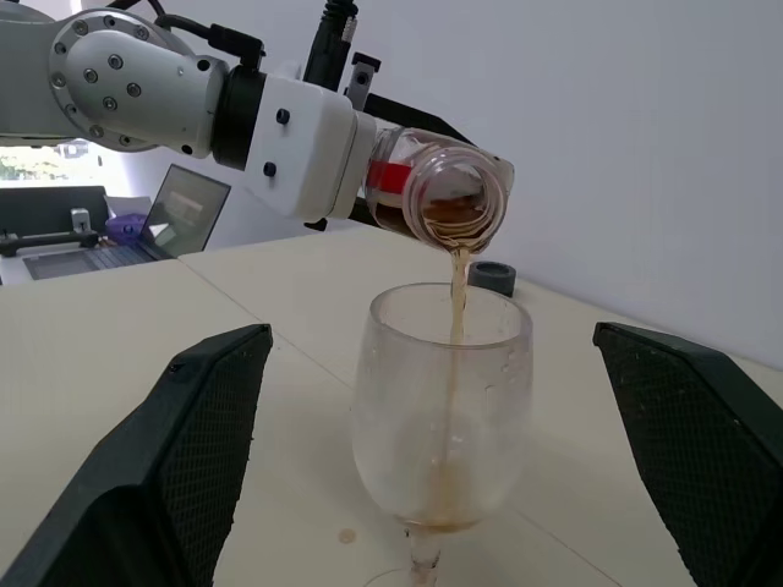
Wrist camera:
Query: To touch the bottle located at 436,190, would the camera have to travel farther than the black round cap located at 493,275 is from it? Format: JSON
Result: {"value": "no"}
Query: Does `assert z(the bottle located at 436,190) >= z(the black round cap located at 493,275)` pass, with z the distance along the camera's optical axis? Format: JSON
Result: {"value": "no"}
